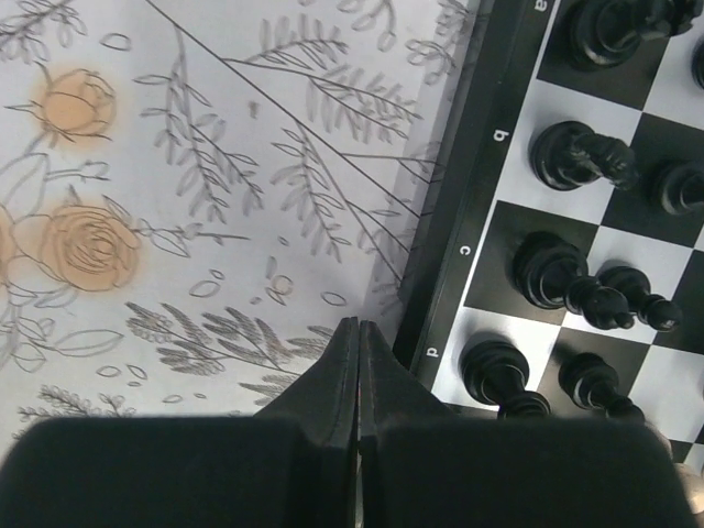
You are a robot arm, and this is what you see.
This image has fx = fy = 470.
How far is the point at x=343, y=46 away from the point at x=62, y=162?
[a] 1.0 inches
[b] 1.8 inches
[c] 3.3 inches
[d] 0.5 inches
[c] 3.3 inches
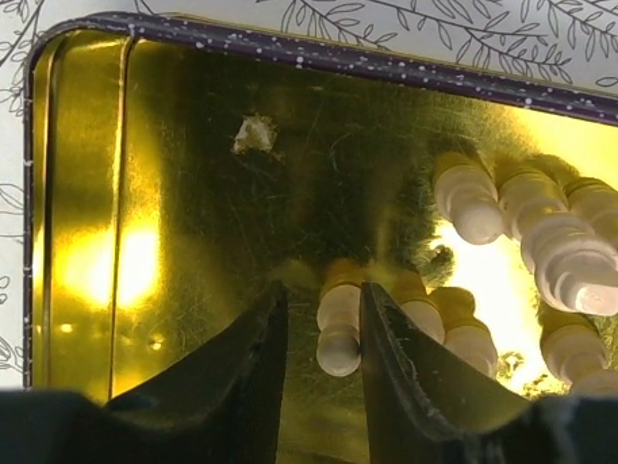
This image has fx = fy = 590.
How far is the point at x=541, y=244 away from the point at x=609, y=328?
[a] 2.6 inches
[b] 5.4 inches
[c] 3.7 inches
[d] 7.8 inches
[a] 2.6 inches
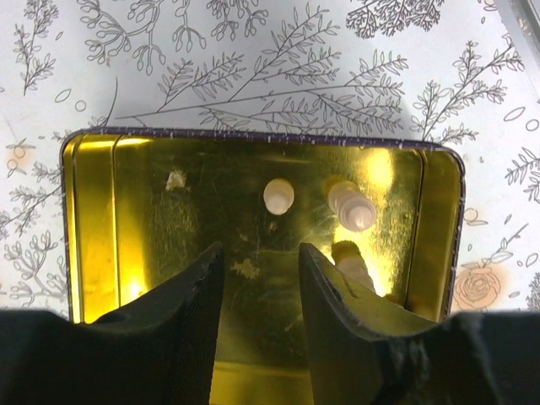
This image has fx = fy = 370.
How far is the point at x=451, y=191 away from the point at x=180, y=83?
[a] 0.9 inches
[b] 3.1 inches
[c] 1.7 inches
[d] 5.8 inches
[d] 5.8 inches
